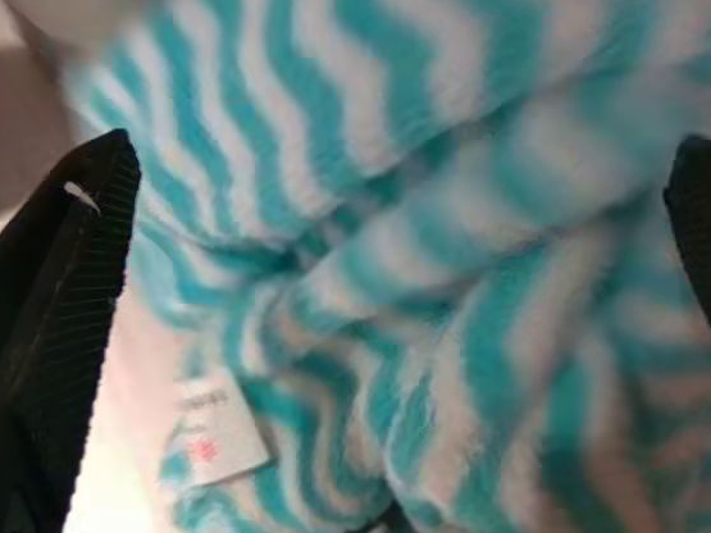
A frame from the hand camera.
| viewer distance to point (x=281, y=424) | 0.237 m |
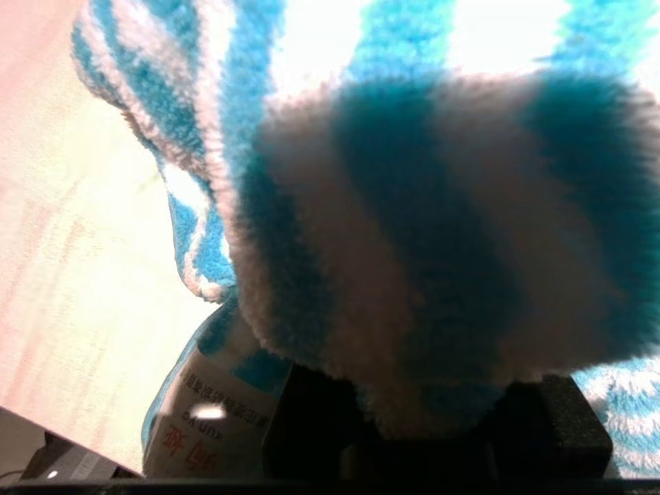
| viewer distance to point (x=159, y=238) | 0.178 m |
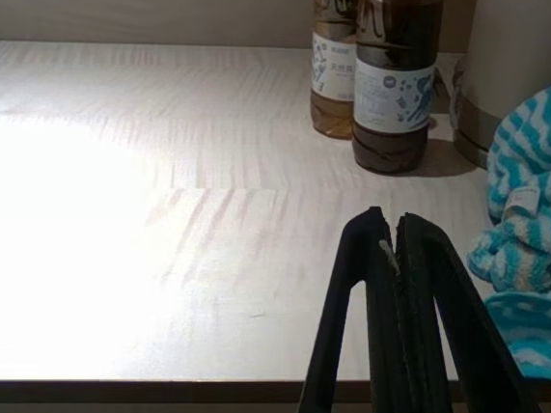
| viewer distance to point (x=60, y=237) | 0.460 m |
